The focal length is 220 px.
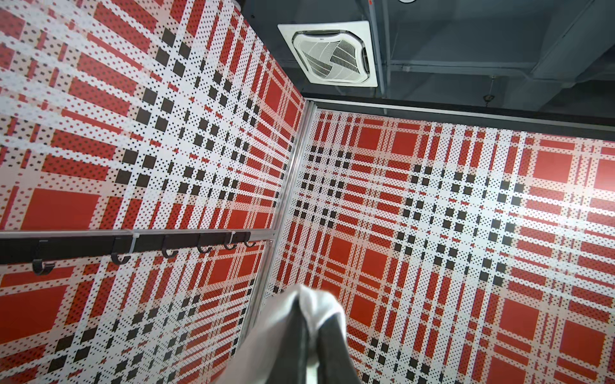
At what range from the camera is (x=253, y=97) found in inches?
23.01

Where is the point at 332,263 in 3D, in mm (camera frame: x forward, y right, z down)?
(738, 87, 228)

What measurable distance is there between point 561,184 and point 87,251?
989 mm

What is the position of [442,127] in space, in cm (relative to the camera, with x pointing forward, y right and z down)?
(65.4, 41.6, -18.6)

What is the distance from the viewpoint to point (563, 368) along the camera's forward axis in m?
0.489

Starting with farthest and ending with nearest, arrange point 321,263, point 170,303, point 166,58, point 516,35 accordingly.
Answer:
point 516,35 → point 321,263 → point 170,303 → point 166,58

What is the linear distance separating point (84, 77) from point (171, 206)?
236mm

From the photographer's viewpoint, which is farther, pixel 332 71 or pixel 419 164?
pixel 332 71

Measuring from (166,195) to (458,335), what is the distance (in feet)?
2.582

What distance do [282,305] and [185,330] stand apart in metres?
0.668

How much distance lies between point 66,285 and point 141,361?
0.274 meters

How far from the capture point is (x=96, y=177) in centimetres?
34.1

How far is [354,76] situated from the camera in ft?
8.357

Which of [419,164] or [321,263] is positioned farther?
[321,263]

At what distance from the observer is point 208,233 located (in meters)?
0.520

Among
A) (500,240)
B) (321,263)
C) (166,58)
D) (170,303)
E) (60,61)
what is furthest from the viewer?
(321,263)

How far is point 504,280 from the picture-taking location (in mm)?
551

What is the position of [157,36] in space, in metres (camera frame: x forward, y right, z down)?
(0.362, -0.249, -0.243)

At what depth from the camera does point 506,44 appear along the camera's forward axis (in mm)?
2185

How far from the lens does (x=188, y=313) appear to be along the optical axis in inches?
22.99

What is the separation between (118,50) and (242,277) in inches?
24.82

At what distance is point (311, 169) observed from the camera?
0.818 meters

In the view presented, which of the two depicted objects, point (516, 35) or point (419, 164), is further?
point (516, 35)
